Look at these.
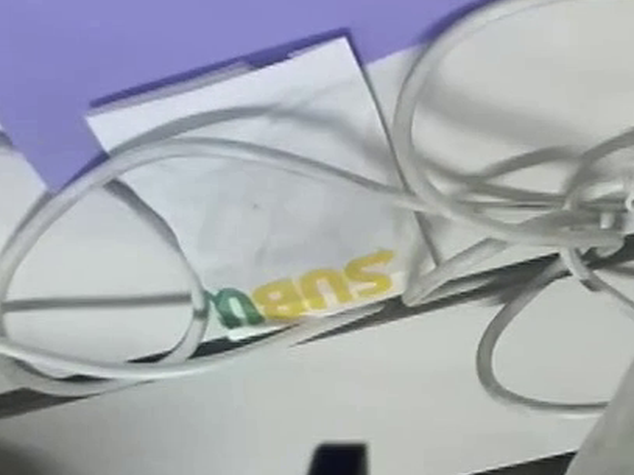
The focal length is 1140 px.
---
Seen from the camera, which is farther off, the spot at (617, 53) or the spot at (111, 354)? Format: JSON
{"value": "spot at (111, 354)"}
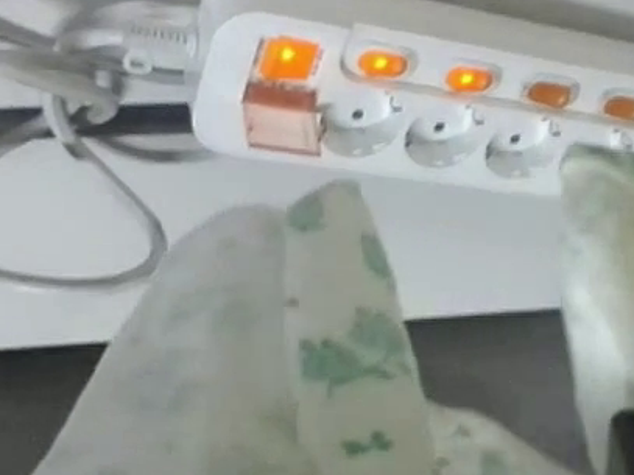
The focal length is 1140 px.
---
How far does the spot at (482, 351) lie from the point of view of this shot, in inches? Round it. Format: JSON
{"value_in": 29}
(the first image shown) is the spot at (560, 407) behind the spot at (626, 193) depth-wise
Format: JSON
{"value": true}
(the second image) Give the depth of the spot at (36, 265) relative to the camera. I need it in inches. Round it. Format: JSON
{"value_in": 25}
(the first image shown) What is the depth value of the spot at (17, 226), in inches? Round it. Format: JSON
{"value_in": 23}
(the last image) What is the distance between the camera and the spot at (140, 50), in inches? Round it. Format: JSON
{"value_in": 21}
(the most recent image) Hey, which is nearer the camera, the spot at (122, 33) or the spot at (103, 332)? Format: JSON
{"value": "spot at (122, 33)"}
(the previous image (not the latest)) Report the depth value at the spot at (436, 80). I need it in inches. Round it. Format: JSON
{"value_in": 21}
